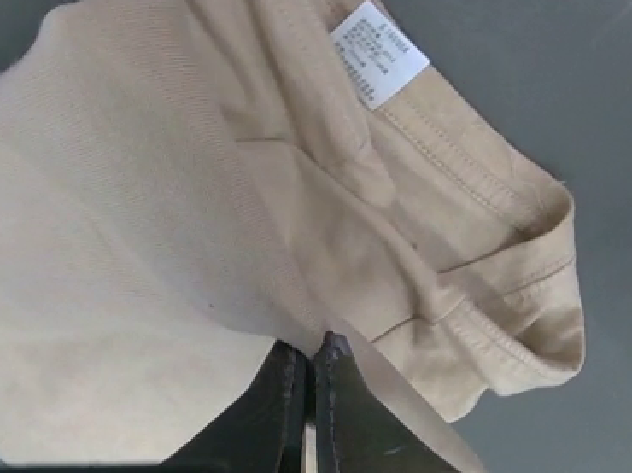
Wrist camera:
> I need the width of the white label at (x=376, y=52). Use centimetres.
3 centimetres
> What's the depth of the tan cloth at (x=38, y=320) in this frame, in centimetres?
24 centimetres
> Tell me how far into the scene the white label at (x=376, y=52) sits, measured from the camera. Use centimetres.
23 centimetres
